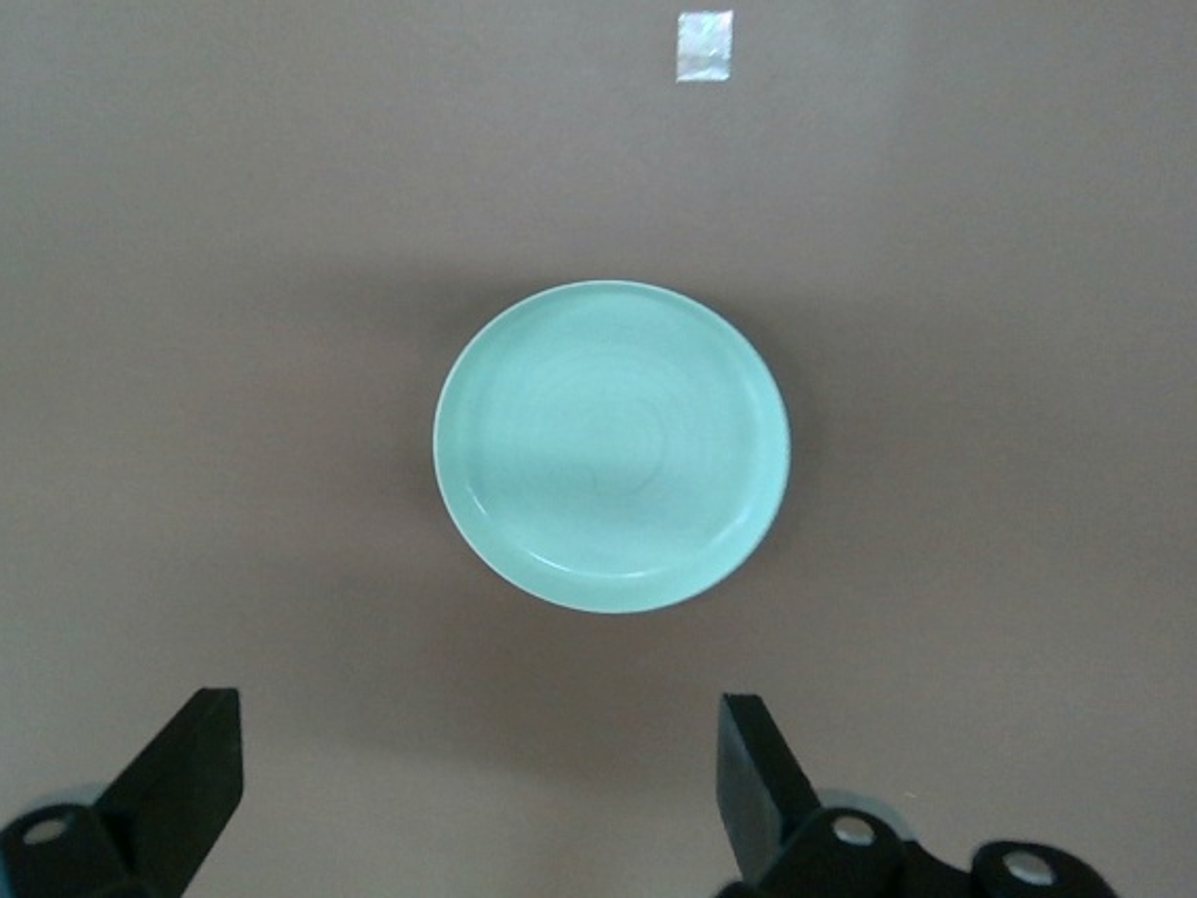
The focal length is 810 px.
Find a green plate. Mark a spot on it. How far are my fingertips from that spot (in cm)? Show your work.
Where the fingertips would meet: pixel (482, 711), depth ≈ 16.4 cm
Green plate: pixel (614, 421), depth ≈ 43.5 cm
Forward = object depth − fingertip depth = 43.5 − 16.4 = 27.1 cm
Right of the fingertips ≈ 5.3 cm
Down from the fingertips ≈ -5.3 cm
Distance = √(forward² + right² + down²) = √(27.1² + 5.3² + (-5.3)²) = 28.1 cm
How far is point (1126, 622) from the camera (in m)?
0.435
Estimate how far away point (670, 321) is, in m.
0.413
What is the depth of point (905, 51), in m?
0.367
